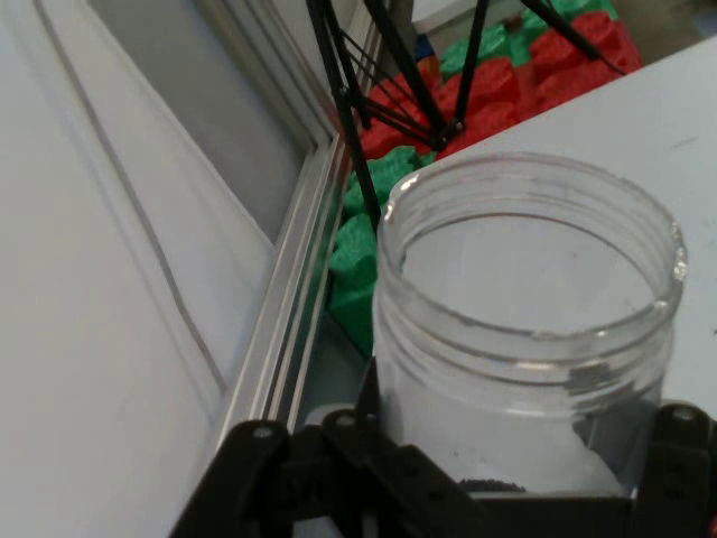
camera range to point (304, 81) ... 1067 mm.
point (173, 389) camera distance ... 662 mm.
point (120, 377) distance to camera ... 613 mm.
